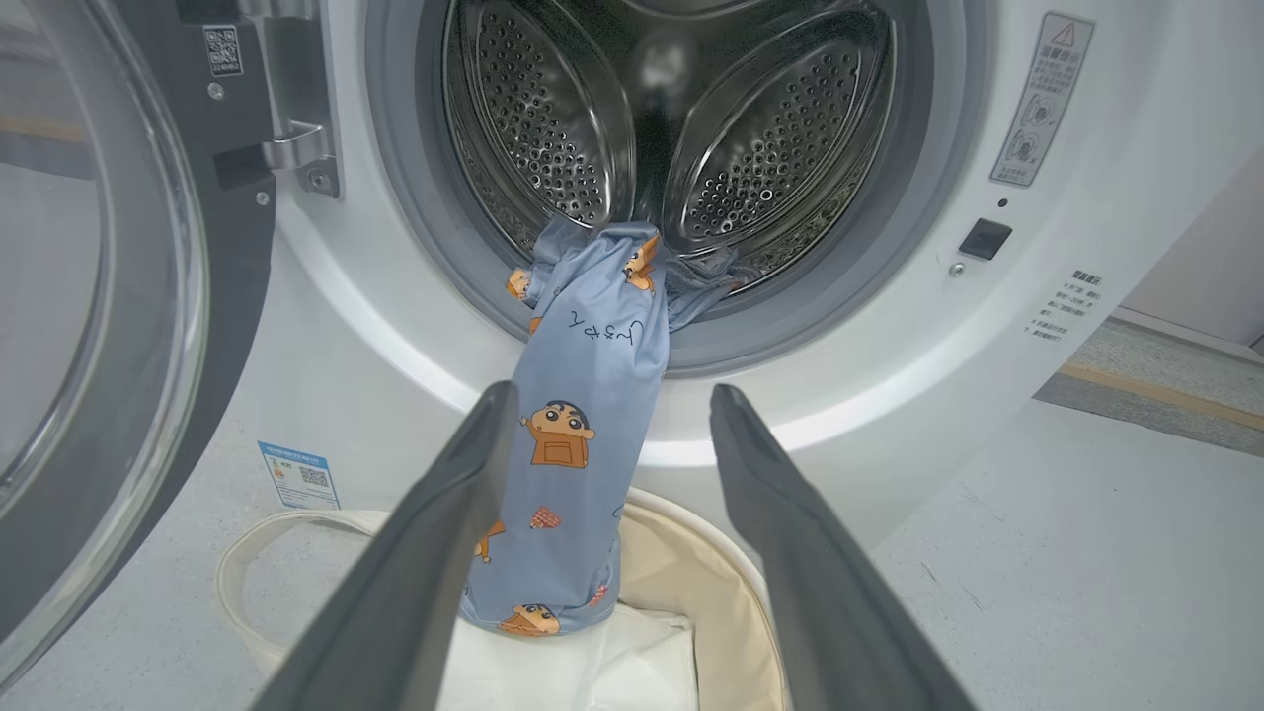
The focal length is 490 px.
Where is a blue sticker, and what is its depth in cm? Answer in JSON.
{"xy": [296, 467], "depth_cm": 46.4}
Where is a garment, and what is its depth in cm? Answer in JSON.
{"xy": [541, 591], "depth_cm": 38.3}
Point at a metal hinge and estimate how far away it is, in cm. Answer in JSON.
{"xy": [300, 151], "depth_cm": 26.7}
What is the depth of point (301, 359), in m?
0.373
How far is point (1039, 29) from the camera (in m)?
0.219
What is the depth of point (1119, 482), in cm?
90.6
